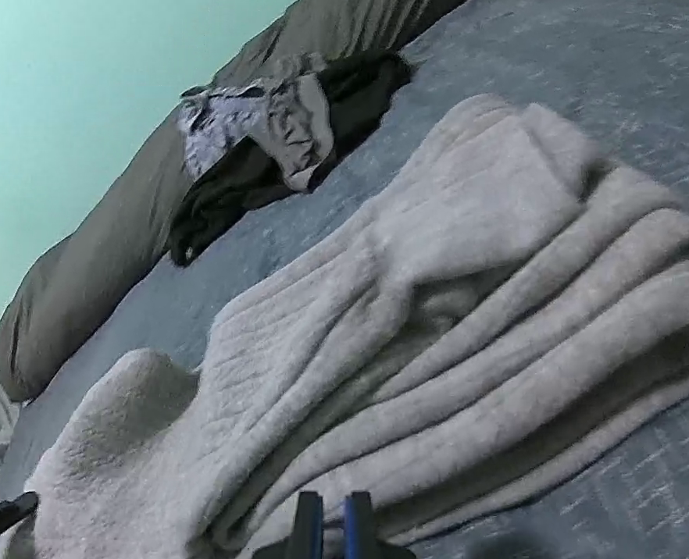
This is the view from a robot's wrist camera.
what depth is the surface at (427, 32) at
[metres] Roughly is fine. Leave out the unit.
0.69

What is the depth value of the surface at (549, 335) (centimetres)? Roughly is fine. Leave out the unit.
14

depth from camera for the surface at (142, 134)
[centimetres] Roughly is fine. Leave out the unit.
109

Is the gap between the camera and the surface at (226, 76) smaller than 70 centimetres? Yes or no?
no

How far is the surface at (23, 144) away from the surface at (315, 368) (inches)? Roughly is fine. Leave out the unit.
51

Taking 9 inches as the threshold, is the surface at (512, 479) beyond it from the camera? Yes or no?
no

